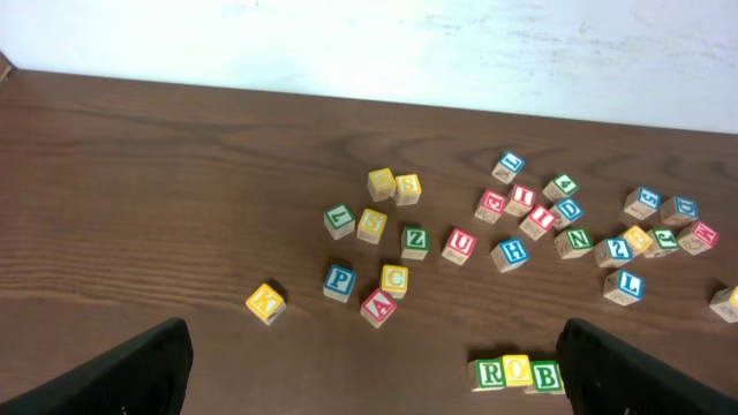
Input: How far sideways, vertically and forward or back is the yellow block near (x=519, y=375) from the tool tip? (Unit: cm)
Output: 15.8 cm to the right, 26.3 cm down and 20.8 cm forward, relative to the hand.
